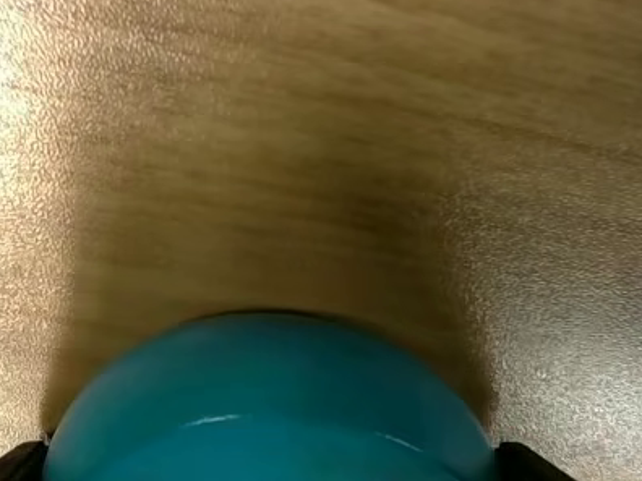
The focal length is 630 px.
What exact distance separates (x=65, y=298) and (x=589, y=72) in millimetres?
69

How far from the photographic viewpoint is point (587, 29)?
70 mm

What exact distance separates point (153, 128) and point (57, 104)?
0.43 inches

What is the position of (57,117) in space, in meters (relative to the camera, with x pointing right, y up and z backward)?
(-0.030, 0.014, -0.069)

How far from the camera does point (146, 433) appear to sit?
7.0 centimetres

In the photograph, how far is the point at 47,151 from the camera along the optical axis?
0.071 m

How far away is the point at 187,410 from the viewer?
7.0cm

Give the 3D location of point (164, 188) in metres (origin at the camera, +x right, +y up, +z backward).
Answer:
(-0.019, 0.006, -0.075)

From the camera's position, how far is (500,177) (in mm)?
77

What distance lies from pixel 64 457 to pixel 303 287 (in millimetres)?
37

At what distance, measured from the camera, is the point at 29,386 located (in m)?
0.088

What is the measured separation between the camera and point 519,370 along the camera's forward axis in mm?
93

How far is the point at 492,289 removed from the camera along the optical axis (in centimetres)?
8.5

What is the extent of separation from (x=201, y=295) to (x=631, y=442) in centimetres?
7.2

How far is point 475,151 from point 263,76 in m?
0.026

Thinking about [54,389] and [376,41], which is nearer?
[376,41]

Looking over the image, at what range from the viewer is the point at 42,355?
8.5 centimetres

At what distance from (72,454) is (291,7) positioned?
0.190 ft

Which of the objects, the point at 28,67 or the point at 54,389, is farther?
the point at 54,389

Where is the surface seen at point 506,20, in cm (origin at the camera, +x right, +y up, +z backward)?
(2.0, 2.3, -6.8)

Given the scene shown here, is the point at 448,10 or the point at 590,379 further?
the point at 590,379
